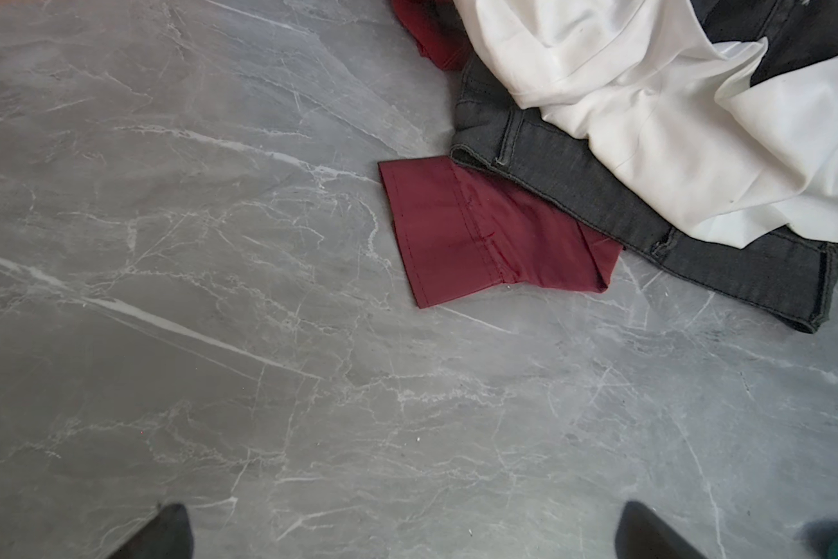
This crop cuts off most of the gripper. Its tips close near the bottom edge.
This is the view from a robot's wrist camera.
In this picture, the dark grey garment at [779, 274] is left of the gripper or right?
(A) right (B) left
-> A
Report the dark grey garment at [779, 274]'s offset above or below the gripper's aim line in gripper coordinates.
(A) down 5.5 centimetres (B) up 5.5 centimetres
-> A
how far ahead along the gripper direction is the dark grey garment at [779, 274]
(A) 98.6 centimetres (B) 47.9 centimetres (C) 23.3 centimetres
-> C
